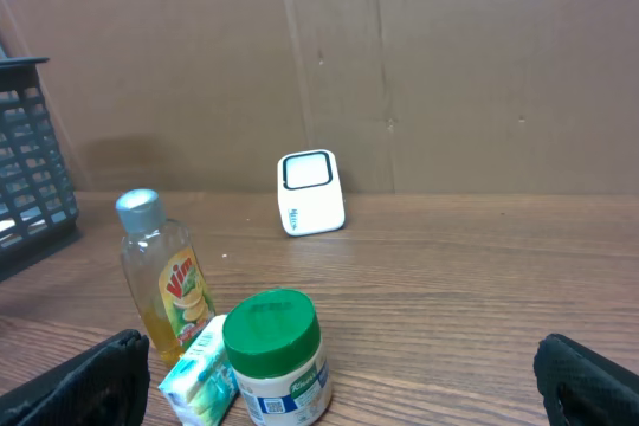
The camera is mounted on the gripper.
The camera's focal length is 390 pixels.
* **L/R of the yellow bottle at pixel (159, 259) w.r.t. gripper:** left
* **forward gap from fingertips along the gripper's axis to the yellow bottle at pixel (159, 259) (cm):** 18.7
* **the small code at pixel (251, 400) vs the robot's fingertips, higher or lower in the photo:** lower
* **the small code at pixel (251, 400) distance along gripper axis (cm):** 11.5
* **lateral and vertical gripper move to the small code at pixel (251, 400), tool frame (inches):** 2.8 to the left / 6.3 down
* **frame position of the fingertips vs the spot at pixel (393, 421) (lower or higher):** higher
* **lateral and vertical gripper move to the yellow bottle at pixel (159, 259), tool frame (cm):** 15.6 to the left / 8.9 down
